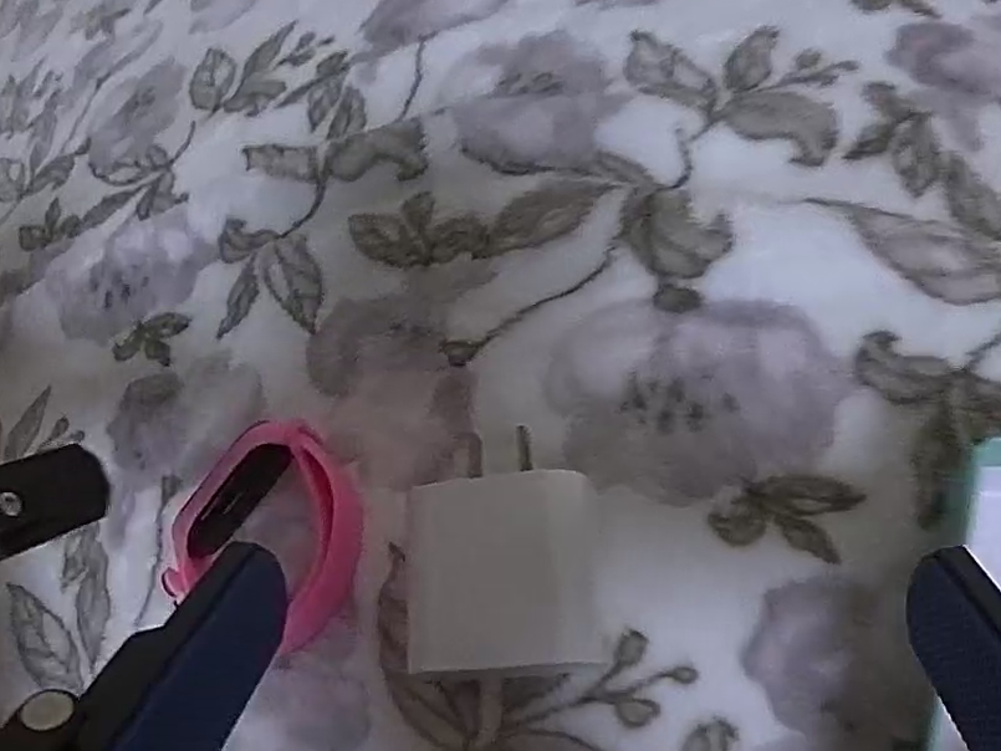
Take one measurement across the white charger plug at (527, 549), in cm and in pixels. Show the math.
True span ≈ 4.0 cm
Edges: (408, 555), (595, 547)
Span in pixels = sqrt((595 - 408)^2 + (555 - 547)^2) = 187 px
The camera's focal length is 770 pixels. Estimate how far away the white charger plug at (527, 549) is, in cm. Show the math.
Depth = focal length * true span / span in pixels = 770 * 4.0 / 187 = 16.5 cm
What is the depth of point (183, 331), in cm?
23.5
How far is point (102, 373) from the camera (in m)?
0.23
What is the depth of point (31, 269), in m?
0.28
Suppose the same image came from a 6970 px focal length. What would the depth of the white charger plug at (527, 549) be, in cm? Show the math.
Depth = focal length * true span / span in pixels = 6970 * 4.0 / 187 = 149.1 cm
